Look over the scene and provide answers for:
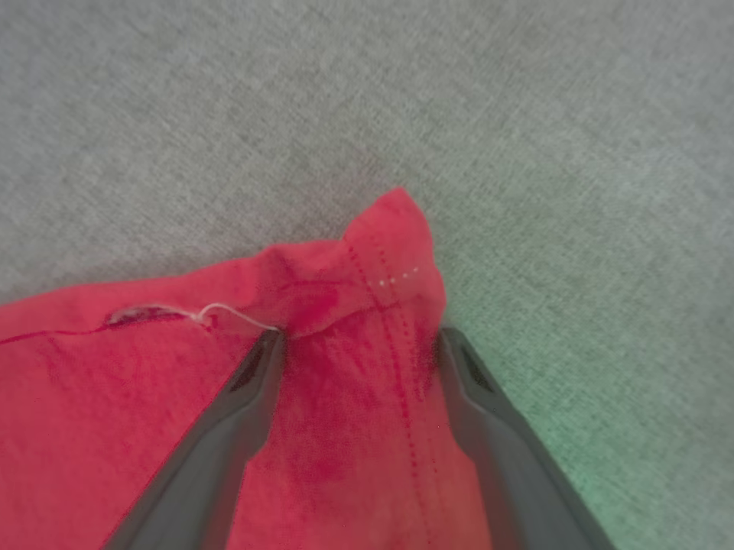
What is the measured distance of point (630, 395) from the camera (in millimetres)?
112

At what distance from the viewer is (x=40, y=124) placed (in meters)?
0.107

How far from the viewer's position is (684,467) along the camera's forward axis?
11.3 centimetres

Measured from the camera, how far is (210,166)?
0.108 meters

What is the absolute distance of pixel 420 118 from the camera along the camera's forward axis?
10.7 cm

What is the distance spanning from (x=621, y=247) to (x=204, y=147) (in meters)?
0.124

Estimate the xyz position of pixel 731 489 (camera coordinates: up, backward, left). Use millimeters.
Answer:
(-66, -113, -112)

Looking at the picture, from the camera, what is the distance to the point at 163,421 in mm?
109

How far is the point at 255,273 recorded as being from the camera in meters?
0.107

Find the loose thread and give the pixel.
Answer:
(199,316)

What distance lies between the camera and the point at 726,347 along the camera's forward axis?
0.361ft

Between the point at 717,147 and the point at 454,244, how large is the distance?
0.081m

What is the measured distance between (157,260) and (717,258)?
0.165 meters

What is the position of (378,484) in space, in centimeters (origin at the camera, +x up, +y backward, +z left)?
(-6.1, -10.9, -0.3)

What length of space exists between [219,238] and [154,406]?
5.4cm
